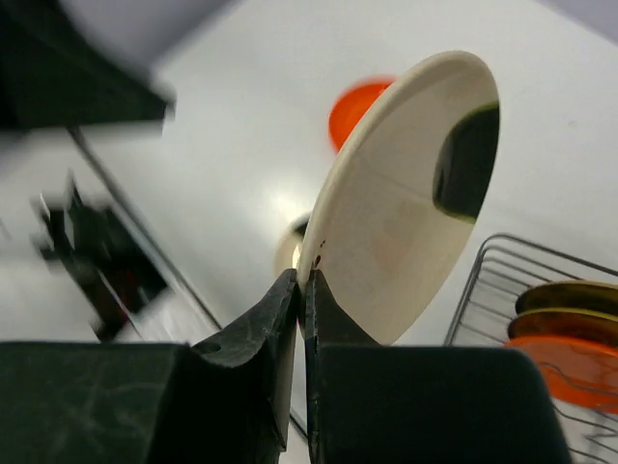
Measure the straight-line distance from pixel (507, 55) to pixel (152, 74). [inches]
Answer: 24.2 inches
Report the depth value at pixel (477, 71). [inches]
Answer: 6.2 inches
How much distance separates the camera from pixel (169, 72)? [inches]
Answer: 27.3 inches
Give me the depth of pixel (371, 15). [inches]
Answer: 25.7 inches
